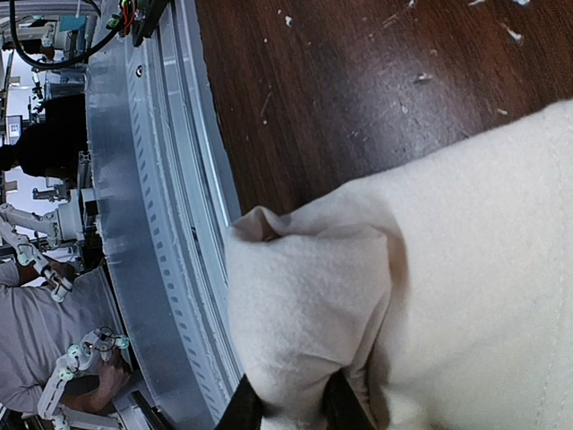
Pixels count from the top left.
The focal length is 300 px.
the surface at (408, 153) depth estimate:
7.2 centimeters
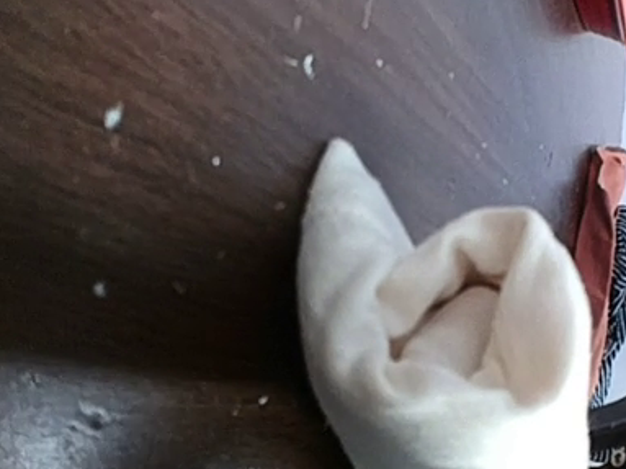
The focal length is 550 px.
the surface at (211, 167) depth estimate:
7.7 centimeters
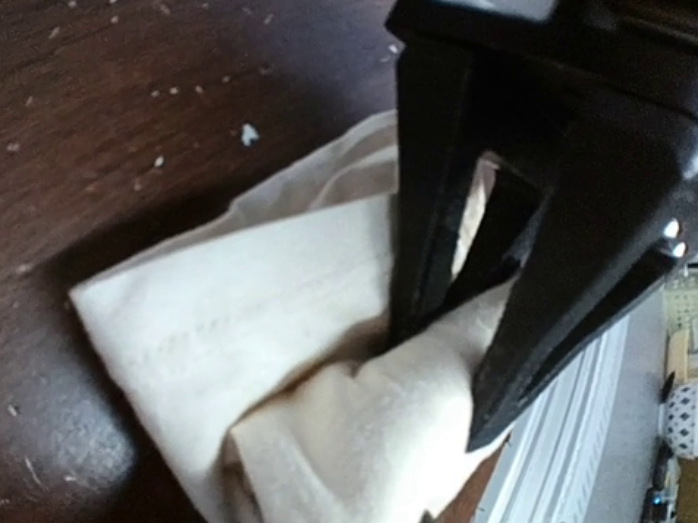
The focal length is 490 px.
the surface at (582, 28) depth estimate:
6.2 centimeters
